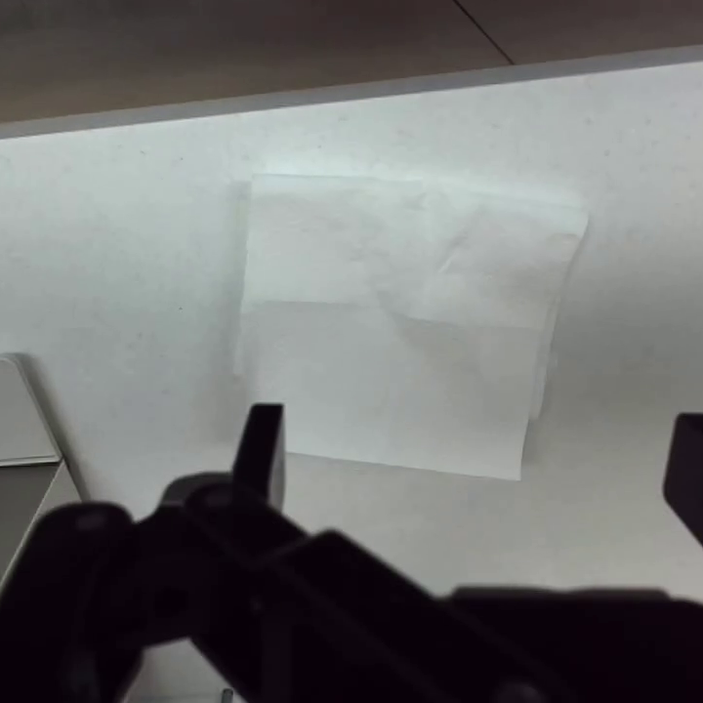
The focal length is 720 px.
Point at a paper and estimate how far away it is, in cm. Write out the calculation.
Pixel: (405, 274)
Edge pixels: (242, 304), (547, 342)
Span in the image = √((547 − 242)² + (342 − 304)²) = 307 px
Actual span ≈ 21.9 cm
Distance = focal length × actual span ÷ span in the image = 720 × 21.9 ÷ 307 = 51.4 cm
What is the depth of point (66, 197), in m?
0.47
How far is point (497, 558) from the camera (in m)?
0.64
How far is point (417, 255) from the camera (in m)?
0.48
